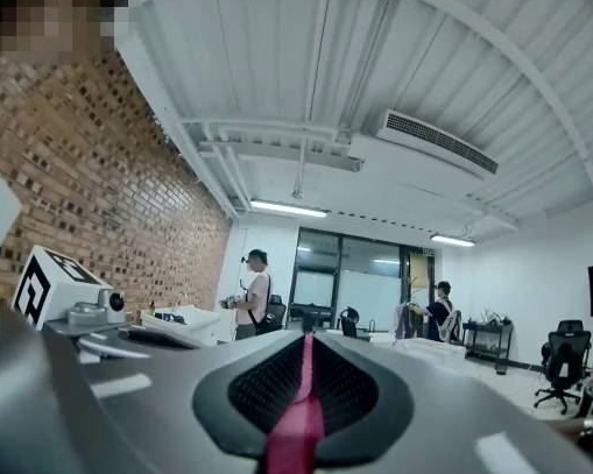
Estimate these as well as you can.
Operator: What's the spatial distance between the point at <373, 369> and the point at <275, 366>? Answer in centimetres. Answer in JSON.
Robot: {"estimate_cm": 4.6}
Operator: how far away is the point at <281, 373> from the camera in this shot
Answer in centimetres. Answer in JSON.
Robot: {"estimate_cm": 8.3}
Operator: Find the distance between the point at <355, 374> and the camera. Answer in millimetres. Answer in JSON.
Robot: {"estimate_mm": 65}
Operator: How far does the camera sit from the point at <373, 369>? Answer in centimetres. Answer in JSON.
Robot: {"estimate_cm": 6.0}
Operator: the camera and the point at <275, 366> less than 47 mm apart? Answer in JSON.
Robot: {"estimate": false}
